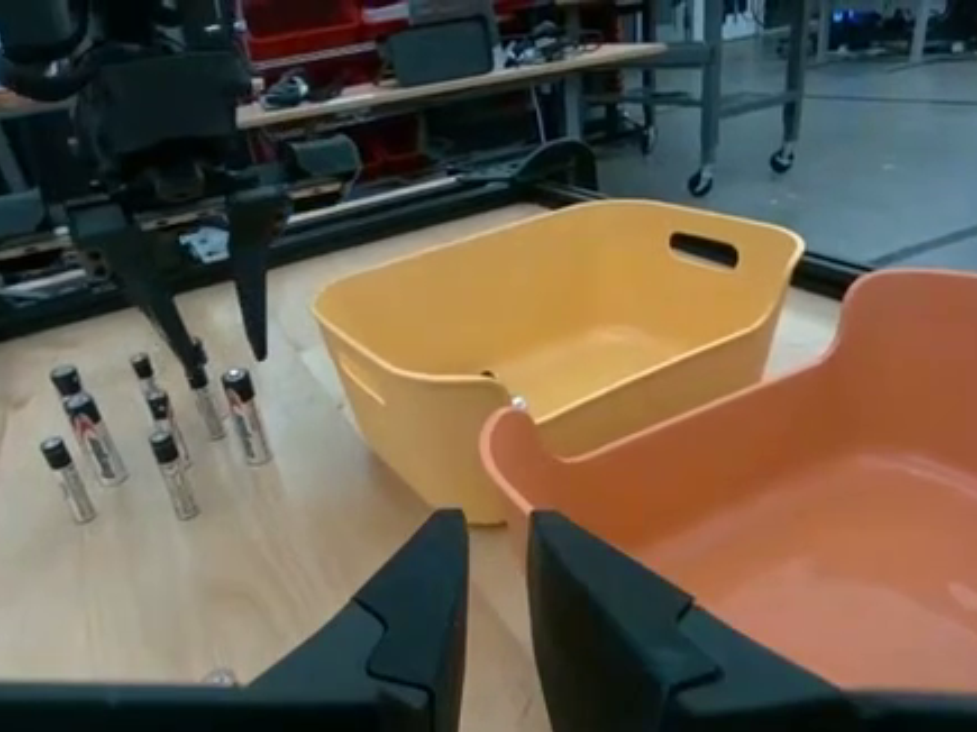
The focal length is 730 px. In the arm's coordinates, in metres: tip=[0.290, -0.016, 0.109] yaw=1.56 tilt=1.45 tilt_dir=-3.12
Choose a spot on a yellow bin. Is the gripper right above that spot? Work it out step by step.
Yellow bin: at (589, 315)
Where the gripper would land: below the image
Error right in the image ~ 0.063 m
Error up in the image ~ 0.317 m
Image right, in the arm's axes = (cos(yaw), sin(yaw)) = (cos(1.56), sin(1.56)) = (0.011, 1.000)
Image up, in the arm's axes = (-sin(yaw), cos(yaw)) = (-1.000, 0.011)
Move = error right * image right + error up * image up = 0.063 * (0.011, 1.000) + 0.317 * (-1.000, 0.011) = (-0.316, 0.066) m
New position = tip + move = (0.290, -0.016) + (-0.316, 0.066) = (-0.026, 0.050) m
Length of the move = sqrt((-0.316)**2 + 0.066**2) = 0.323 m
Lined up (within 0.02 m)? 0.323 >= 0.02, so no
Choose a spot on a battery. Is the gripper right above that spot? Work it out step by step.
Battery: at (90, 427)
Where the gripper would land: below the image
Error right in the image ~ -0.197 m
Error up in the image ~ 0.223 m
Image right, in the arm's axes = (cos(yaw), sin(yaw)) = (cos(1.56), sin(1.56)) = (0.011, 1.000)
Image up, in the arm's axes = (-sin(yaw), cos(yaw)) = (-1.000, 0.011)
Move = error right * image right + error up * image up = -0.197 * (0.011, 1.000) + 0.223 * (-1.000, 0.011) = (-0.225, -0.195) m
New position = tip + move = (0.290, -0.016) + (-0.225, -0.195) = (0.065, -0.211) m
Length of the move = sqrt((-0.225)**2 + (-0.195)**2) = 0.298 m
Lined up (within 0.02 m)? 0.298 >= 0.02, so no
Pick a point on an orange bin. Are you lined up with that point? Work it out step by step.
Orange bin: at (888, 508)
Where the gripper would land: below the image
Error right in the image ~ 0.140 m
Error up in the image ~ 0.136 m
Image right, in the arm's axes = (cos(yaw), sin(yaw)) = (cos(1.56), sin(1.56)) = (0.011, 1.000)
Image up, in the arm's axes = (-sin(yaw), cos(yaw)) = (-1.000, 0.011)
Move = error right * image right + error up * image up = 0.140 * (0.011, 1.000) + 0.136 * (-1.000, 0.011) = (-0.134, 0.141) m
New position = tip + move = (0.290, -0.016) + (-0.134, 0.141) = (0.156, 0.125) m
Length of the move = sqrt((-0.134)**2 + 0.141**2) = 0.195 m
Lined up (within 0.02 m)? 0.195 >= 0.02, so no
